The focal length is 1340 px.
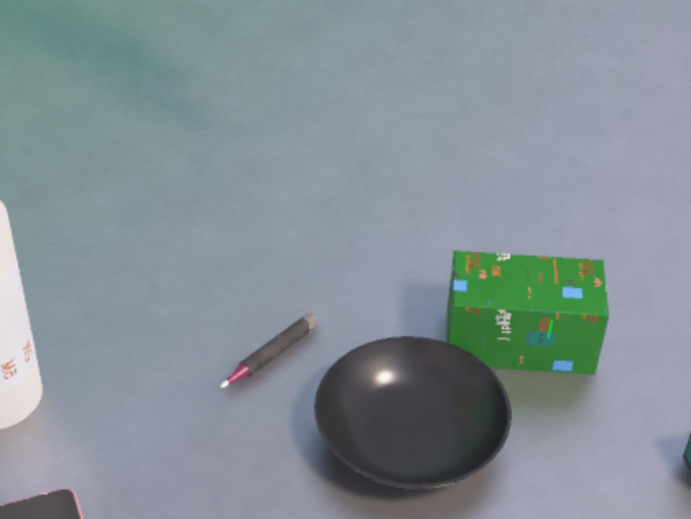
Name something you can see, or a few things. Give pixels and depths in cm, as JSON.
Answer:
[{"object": "marker", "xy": [273, 348], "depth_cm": 111.8}, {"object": "box", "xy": [528, 310], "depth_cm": 107.6}, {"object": "bowl", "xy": [412, 412], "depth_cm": 108.3}]

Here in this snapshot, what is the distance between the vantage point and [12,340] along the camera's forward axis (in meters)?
1.01

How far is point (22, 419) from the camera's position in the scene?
42.17 inches

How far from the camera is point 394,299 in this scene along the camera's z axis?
3.880 ft

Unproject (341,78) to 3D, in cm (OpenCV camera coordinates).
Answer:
(-0.4, -19.0, 141.9)

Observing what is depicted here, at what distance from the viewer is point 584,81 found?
4.682 feet

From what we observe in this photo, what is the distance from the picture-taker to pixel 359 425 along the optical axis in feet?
3.52

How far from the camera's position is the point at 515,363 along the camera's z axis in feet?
3.67

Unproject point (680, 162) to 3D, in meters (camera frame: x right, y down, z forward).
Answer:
(0.332, -0.096, 1.333)

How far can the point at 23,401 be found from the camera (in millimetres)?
1062

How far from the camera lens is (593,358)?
1.11 metres
